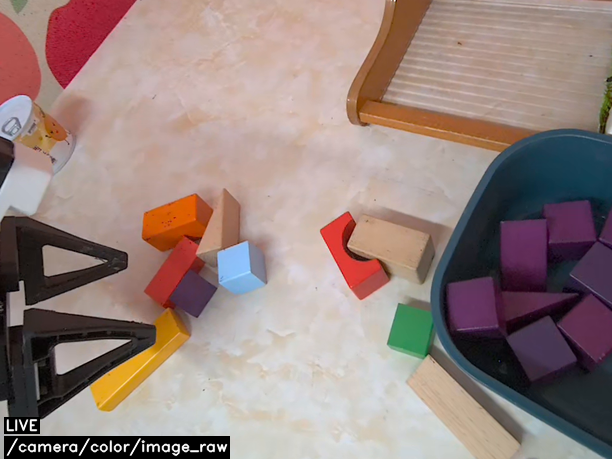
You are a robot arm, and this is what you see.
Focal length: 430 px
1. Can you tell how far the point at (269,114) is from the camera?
Roughly 47.5 centimetres
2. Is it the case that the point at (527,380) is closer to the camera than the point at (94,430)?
Yes
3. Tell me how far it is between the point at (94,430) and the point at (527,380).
Roughly 35.3 centimetres
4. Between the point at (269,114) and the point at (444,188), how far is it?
Roughly 21.4 centimetres
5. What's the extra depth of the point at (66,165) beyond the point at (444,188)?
Roughly 21.7 centimetres
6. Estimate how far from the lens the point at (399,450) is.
Roughly 28.0 centimetres
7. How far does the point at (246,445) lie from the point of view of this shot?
Roughly 32.2 centimetres
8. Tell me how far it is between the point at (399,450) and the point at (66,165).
Roughly 51.4 centimetres
